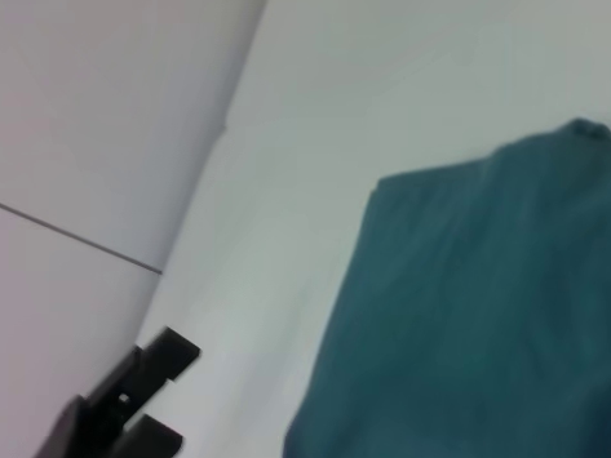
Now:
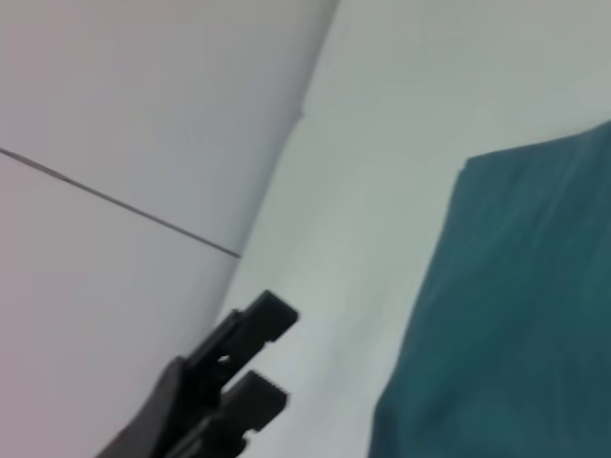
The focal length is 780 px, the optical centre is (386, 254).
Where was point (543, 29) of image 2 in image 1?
[454, 50]
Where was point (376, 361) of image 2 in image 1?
[293, 380]
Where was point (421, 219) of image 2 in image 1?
[338, 237]
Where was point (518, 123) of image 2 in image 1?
[431, 142]
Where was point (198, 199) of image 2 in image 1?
[117, 214]
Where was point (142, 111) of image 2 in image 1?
[58, 124]
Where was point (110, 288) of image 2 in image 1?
[23, 306]
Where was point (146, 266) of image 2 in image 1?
[62, 283]
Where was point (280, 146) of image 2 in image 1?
[204, 160]
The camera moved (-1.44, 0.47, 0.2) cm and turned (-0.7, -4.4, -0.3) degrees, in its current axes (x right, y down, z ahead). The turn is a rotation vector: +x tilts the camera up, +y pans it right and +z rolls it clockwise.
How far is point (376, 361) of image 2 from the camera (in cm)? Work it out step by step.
Same point in image 1: (293, 380)
Lens distortion: small
Without the rotation = (293, 380) rotated by (0.7, 4.4, 0.3) degrees = (353, 369)
Disparity in x = 353 − 376 = -23 px
Pixels from centre = 353 − 386 = -33 px
Depth = (focal length × move right − pixels from centre × move ahead) / disparity = (780 × (-1.44) − (-33) × 0.2) / (-23) = (-1123.2 − (-6.6)) / (-23) = -1116.6 / (-23) = 48.5 cm
